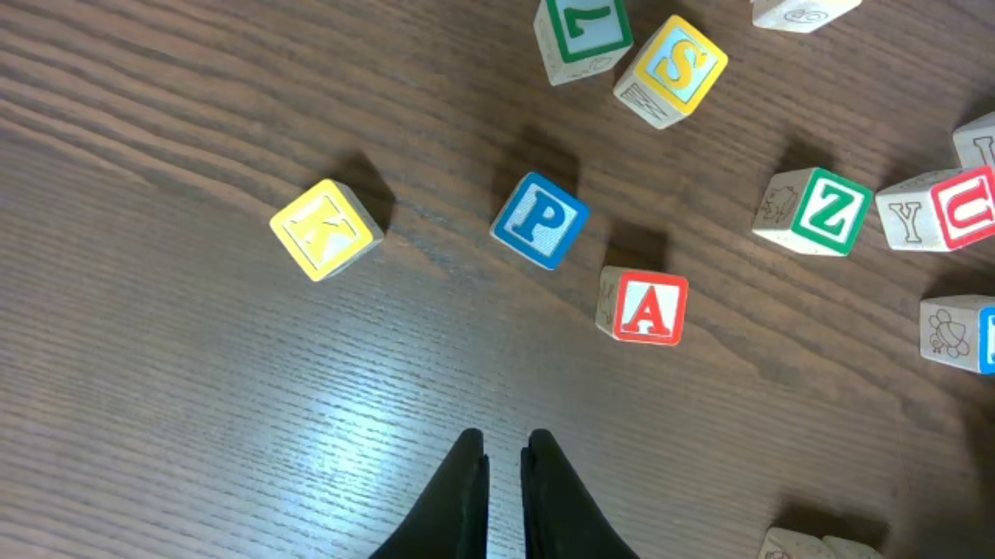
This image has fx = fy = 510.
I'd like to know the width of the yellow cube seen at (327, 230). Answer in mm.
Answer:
Around 33 millimeters
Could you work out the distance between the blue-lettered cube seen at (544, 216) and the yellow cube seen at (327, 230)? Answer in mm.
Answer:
Around 86 millimeters
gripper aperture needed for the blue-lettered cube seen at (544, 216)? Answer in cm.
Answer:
Around 3 centimeters
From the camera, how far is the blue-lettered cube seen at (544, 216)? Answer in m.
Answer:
Around 0.20 meters
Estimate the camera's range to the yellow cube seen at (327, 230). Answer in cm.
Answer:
Around 20 centimeters
